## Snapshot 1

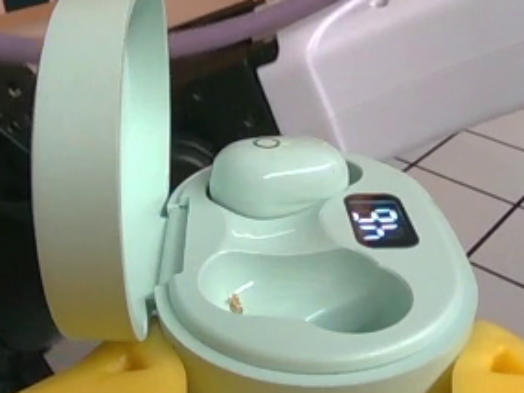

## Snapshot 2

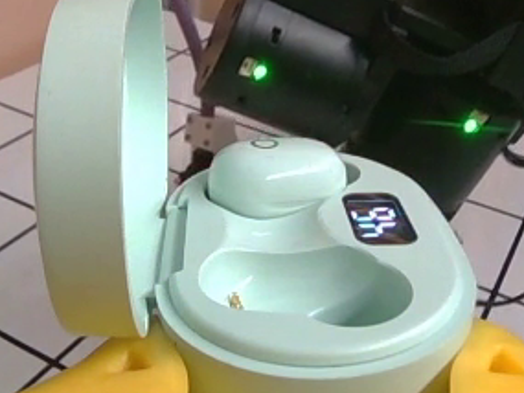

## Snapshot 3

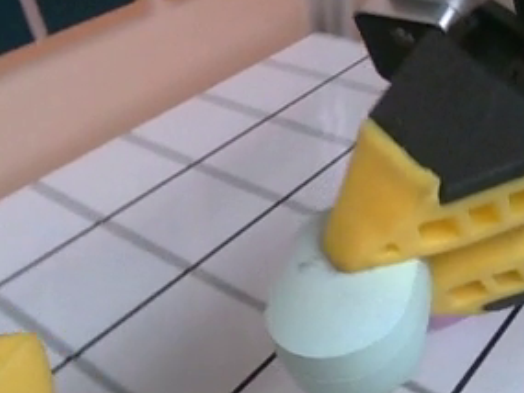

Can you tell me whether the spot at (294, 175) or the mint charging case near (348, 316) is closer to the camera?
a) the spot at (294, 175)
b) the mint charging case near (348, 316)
b) the mint charging case near (348, 316)
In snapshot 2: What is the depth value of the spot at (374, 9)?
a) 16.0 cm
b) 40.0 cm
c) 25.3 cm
c) 25.3 cm
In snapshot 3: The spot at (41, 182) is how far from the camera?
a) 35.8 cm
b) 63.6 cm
b) 63.6 cm
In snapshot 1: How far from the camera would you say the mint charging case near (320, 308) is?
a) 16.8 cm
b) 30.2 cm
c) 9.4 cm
c) 9.4 cm
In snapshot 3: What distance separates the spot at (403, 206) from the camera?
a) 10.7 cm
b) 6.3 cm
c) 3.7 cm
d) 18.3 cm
d) 18.3 cm
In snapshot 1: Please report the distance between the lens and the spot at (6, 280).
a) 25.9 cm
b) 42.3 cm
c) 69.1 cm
a) 25.9 cm
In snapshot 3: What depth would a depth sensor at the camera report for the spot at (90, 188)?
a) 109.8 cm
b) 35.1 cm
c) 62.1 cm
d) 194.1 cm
c) 62.1 cm
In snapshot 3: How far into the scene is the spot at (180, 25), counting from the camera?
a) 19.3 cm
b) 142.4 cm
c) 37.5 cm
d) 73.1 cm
d) 73.1 cm
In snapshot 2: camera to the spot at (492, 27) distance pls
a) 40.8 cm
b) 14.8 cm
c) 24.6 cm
c) 24.6 cm
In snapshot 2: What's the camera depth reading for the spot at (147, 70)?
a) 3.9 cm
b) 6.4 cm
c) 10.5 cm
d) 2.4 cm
c) 10.5 cm
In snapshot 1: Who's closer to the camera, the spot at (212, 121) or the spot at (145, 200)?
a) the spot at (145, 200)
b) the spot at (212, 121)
a) the spot at (145, 200)
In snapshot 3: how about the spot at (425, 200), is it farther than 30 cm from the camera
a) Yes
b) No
b) No
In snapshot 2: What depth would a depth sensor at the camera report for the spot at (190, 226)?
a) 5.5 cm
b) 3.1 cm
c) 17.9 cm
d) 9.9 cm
d) 9.9 cm
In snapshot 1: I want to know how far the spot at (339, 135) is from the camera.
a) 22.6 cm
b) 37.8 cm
a) 22.6 cm
